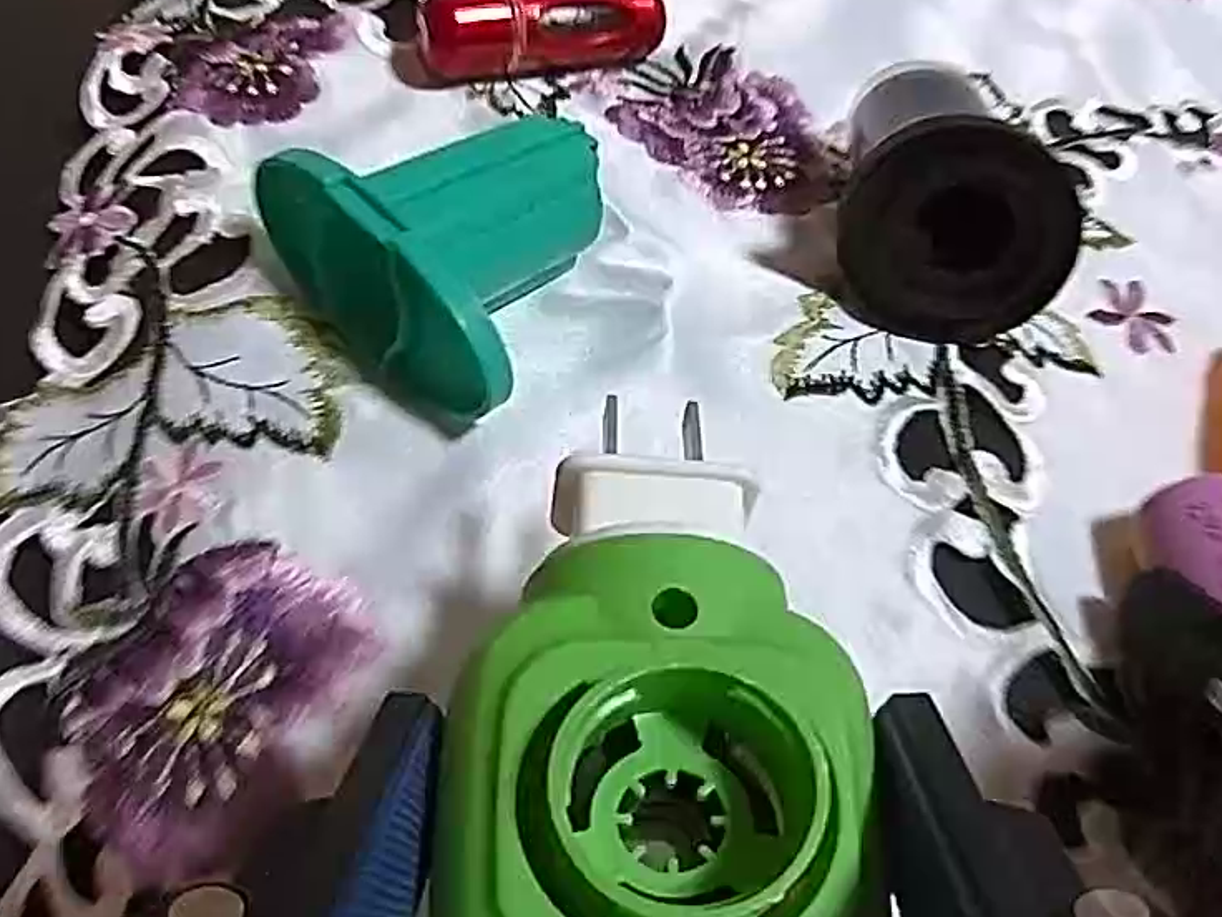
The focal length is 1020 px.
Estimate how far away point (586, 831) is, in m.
0.096
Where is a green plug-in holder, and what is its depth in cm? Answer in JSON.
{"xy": [405, 254], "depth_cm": 17.2}
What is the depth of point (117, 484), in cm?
17.6
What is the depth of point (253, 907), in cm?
7.4
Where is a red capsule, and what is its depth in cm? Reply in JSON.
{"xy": [479, 30], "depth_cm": 25.8}
